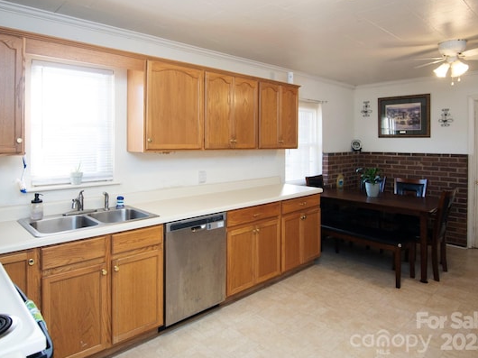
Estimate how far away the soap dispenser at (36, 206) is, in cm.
225.8
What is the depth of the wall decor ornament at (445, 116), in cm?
466.4
